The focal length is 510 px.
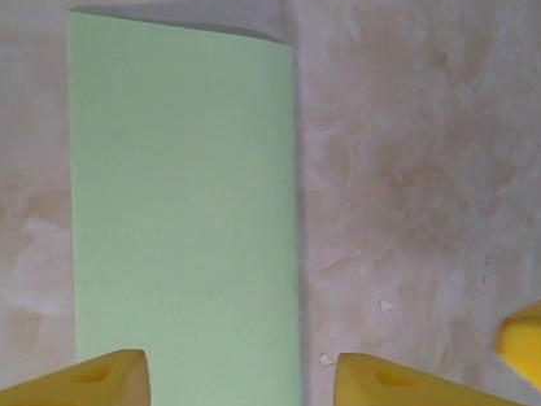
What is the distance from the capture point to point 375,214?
0.277 metres

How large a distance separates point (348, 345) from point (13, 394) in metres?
0.213

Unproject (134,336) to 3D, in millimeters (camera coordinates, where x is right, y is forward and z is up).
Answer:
(-49, 183, -48)

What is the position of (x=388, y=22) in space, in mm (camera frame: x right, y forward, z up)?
(64, 279, 98)

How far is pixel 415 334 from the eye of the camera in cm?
30.7

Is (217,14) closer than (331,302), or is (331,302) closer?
(217,14)

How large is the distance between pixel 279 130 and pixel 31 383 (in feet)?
0.552

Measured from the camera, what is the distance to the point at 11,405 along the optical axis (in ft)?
0.230

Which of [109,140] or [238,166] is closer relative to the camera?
[109,140]

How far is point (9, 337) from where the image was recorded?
0.154m

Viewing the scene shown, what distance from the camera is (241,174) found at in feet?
0.702

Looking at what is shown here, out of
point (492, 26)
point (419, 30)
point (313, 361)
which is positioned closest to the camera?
point (313, 361)

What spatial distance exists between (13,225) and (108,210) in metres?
0.032

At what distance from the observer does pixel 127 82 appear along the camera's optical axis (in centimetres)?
17.7

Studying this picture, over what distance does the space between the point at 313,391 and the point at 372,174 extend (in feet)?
0.373

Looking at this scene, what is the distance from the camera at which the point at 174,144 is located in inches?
7.54

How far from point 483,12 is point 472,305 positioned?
0.651 feet

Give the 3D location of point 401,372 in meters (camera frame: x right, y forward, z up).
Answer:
(0.021, 0.084, -0.027)

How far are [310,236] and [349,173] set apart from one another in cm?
4.1

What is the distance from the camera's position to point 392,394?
0.249 feet

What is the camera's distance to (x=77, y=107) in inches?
6.51

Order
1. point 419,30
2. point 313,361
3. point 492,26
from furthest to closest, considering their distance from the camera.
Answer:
point 492,26 > point 419,30 > point 313,361
